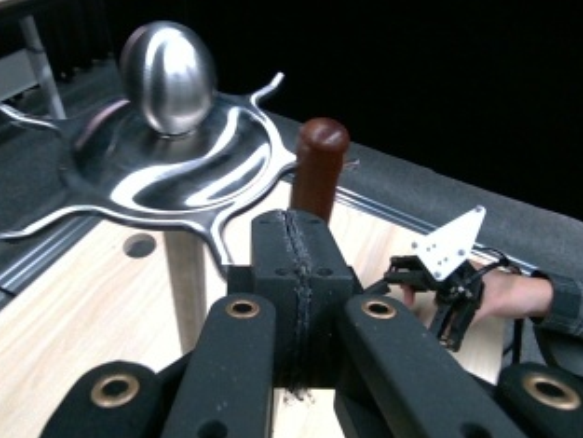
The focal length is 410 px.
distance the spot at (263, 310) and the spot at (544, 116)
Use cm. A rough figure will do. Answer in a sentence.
The spot at (263, 310) and the spot at (544, 116) are 150 cm apart.

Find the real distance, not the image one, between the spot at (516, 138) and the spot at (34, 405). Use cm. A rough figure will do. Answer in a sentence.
Measured point to point, the spot at (516, 138) and the spot at (34, 405) are 148 cm apart.

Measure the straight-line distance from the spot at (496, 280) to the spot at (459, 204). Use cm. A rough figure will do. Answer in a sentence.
The spot at (496, 280) and the spot at (459, 204) are 126 cm apart.

